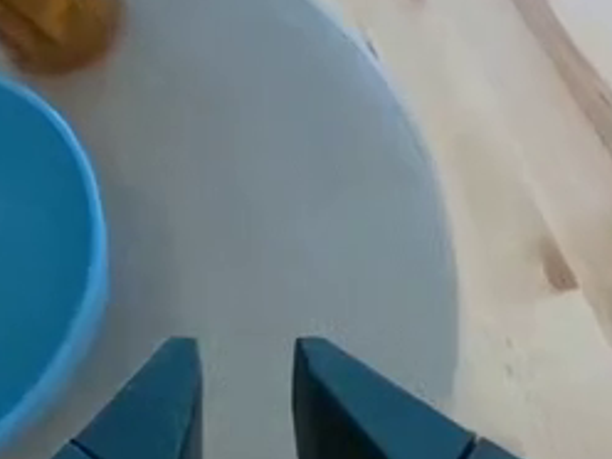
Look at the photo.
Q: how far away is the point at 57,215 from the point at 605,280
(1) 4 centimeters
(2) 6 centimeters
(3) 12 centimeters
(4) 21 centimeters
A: 4
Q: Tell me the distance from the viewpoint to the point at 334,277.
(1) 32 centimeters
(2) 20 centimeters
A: 1
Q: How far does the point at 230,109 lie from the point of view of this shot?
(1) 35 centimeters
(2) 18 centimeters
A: 1
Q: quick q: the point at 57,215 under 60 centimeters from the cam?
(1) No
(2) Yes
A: 2
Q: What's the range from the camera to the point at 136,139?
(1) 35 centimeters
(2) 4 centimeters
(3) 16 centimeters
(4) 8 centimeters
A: 1
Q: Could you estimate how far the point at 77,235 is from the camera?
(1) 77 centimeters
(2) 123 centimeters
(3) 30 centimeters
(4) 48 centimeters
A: 3
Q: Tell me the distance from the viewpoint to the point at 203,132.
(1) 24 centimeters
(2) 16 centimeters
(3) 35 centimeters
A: 3
